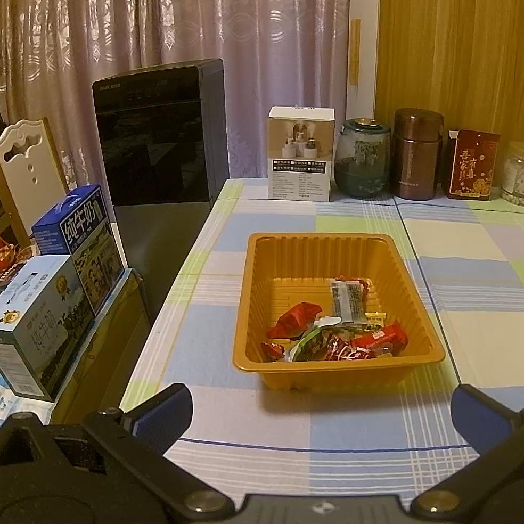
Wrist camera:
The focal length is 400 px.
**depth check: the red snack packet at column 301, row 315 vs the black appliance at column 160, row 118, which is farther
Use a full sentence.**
Of the red snack packet at column 301, row 315 and the black appliance at column 160, row 118, the more distant from the viewpoint is the black appliance.

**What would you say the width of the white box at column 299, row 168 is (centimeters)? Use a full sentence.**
Measured across, the white box at column 299, row 168 comes to 13.1 centimeters.

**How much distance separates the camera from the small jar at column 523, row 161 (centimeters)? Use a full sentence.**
Measured from the camera, the small jar at column 523, row 161 is 81.3 centimeters away.

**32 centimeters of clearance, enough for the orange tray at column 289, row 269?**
Yes

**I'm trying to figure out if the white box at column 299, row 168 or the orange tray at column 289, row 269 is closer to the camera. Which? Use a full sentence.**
Looking at the white box at column 299, row 168 and the orange tray at column 289, row 269, the camera sits closer to the orange tray.

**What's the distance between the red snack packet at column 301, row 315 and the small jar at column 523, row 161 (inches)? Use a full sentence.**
Between the red snack packet at column 301, row 315 and the small jar at column 523, row 161, the distance is 27.2 inches.

